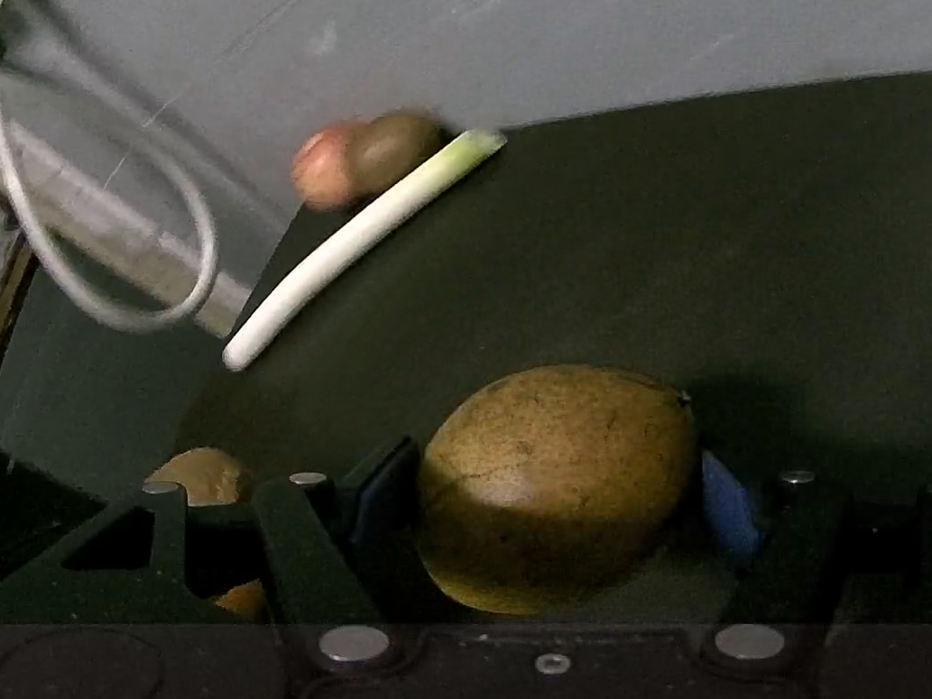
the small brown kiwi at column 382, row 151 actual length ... 64 mm
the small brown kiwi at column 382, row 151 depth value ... 410 mm
